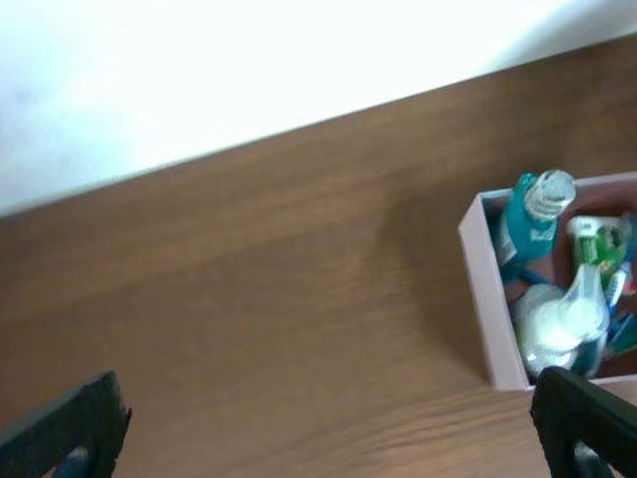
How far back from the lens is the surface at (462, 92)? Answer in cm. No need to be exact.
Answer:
about 59 cm
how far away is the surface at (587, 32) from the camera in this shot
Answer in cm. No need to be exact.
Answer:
about 57 cm
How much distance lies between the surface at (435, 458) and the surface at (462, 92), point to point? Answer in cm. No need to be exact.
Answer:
about 46 cm
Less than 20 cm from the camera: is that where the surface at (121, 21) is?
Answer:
no
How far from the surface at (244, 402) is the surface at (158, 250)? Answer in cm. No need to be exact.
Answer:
about 22 cm
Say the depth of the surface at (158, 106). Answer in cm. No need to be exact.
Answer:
about 50 cm
